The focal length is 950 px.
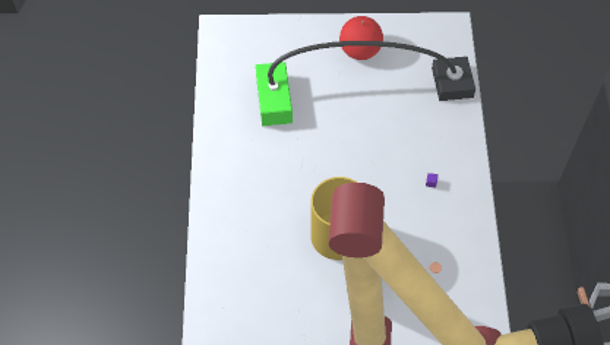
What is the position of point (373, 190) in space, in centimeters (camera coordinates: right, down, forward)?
(7.4, 2.0, 102.2)

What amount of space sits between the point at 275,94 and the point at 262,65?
0.222ft

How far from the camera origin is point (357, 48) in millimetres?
1685

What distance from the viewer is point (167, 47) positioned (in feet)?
8.448

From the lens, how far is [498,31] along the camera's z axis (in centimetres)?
260.4

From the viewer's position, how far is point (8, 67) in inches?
99.96

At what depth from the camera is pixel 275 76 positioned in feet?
5.458

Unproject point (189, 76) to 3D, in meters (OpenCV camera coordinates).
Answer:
(-0.304, -0.251, 2.523)

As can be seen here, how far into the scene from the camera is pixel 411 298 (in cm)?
106.6

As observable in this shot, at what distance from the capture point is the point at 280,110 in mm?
1626

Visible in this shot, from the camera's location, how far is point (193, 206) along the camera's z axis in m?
1.573

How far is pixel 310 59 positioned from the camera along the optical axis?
173.7 cm

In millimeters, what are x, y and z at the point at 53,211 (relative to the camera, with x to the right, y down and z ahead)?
(-610, 94, 2307)
